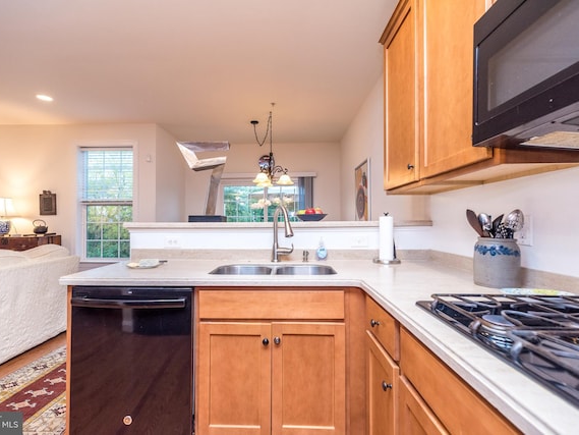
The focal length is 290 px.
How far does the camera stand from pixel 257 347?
53.5 inches

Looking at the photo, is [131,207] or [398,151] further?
[131,207]

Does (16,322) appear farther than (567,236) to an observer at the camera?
Yes

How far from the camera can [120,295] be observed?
132 centimetres

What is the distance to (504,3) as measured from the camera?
0.80 m

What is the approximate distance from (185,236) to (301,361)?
1.16 m

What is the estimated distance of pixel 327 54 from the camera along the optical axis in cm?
264

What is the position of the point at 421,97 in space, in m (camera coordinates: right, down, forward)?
(0.60, -0.54, 1.34)

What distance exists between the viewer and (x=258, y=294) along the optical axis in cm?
136

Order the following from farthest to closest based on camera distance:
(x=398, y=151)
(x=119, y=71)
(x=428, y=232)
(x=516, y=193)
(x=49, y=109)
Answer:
(x=49, y=109), (x=119, y=71), (x=428, y=232), (x=398, y=151), (x=516, y=193)

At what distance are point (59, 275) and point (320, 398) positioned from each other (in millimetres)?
2813

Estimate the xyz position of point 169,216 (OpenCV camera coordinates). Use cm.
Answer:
(-208, -2, 493)

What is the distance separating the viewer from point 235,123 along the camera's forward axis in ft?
14.6

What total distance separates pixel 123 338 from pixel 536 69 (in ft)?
5.75

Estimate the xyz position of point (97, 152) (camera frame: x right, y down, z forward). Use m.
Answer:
(-3.11, -1.05, 4.56)

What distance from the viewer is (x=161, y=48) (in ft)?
8.18

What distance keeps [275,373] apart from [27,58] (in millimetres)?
3499

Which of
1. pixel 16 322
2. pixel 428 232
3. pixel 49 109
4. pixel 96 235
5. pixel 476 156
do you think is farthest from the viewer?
pixel 96 235

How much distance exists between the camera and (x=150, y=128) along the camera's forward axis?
14.5ft

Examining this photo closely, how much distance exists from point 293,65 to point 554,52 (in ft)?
8.06

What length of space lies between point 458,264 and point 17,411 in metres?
2.76

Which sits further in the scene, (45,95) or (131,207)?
(131,207)

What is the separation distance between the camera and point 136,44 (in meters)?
2.43
